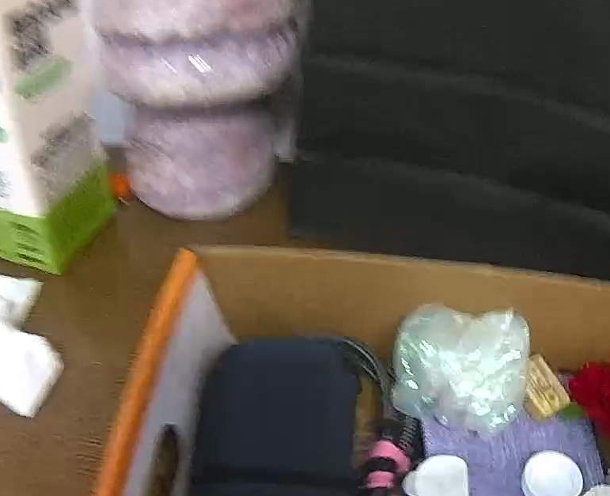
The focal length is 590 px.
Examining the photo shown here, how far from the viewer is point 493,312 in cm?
25.5

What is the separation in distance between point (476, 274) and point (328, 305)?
0.241 ft

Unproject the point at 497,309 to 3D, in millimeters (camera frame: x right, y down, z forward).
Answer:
(94, 29, 279)

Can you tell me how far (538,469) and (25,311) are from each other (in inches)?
12.14

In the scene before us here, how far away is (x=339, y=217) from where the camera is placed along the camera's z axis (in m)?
0.376

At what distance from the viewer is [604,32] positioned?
266 millimetres

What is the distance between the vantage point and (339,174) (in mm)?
359

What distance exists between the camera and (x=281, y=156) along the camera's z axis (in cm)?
43.2

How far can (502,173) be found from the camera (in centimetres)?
33.5

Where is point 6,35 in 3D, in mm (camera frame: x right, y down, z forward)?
(-156, -114, 264)

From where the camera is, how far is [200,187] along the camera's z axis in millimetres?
390

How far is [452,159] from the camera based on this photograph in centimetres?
33.8

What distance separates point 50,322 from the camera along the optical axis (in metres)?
0.335

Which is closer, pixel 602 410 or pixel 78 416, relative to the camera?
pixel 602 410

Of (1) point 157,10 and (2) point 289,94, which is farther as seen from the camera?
(2) point 289,94

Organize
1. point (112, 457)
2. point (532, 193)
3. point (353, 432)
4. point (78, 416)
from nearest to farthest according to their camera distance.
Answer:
point (112, 457) < point (353, 432) < point (78, 416) < point (532, 193)

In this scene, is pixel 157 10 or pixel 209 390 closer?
pixel 209 390

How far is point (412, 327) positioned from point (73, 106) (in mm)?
240

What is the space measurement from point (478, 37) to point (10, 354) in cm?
30.1

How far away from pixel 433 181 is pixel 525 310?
10.5cm

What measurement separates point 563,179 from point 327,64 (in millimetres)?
151

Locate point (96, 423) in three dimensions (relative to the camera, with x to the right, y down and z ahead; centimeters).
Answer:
(-11.0, 8.5, 28.3)

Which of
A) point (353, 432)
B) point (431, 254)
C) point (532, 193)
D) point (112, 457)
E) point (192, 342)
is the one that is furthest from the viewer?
point (431, 254)
